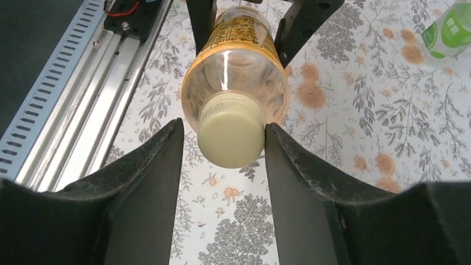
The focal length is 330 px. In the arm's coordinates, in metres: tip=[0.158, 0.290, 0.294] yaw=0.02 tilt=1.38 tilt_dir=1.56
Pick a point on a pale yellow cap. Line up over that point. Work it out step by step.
Pale yellow cap: at (227, 125)
Going straight down, the gripper lands at: (223, 129)
Gap right in the image ≈ 0.000 m
Gap up in the image ≈ -0.002 m
Image right, in the arm's axes = (cos(yaw), sin(yaw)) = (cos(0.02), sin(0.02)) = (1.000, 0.020)
Image up, in the arm's axes = (-sin(yaw), cos(yaw)) = (-0.020, 1.000)
Move = gap right × image right + gap up × image up = 0.000 × (1.000, 0.020) + (-0.002) × (-0.020, 1.000) = (0.000, -0.002) m
Goal = tip + move = (0.158, 0.290) + (0.000, -0.002) = (0.158, 0.288) m
Length of the move = √(0.000² + (-0.002)²) = 0.002 m
Lined up already (within 0.02 m)? 0.002 < 0.02, so yes
